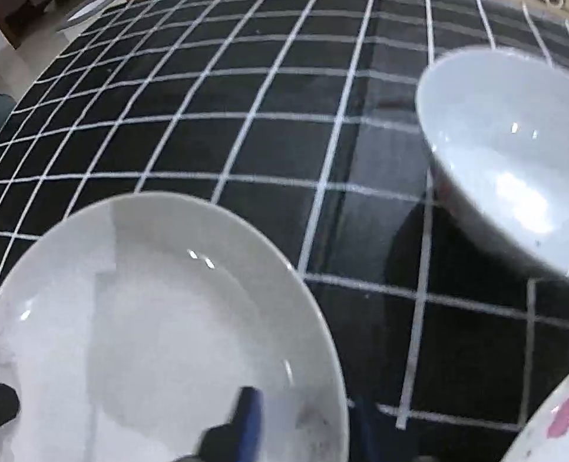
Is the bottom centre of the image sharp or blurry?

Blurry

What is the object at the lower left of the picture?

A white plate

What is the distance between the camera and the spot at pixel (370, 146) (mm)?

158

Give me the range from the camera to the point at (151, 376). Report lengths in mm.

120

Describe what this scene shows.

Several pieces of white dishware sit on a black surface marked with a grid of white lines. A plate and a bowl are the clearest items, and another piece with a pink mark is only partly in view. Dark, blurry shapes show at the bottom of the picture.

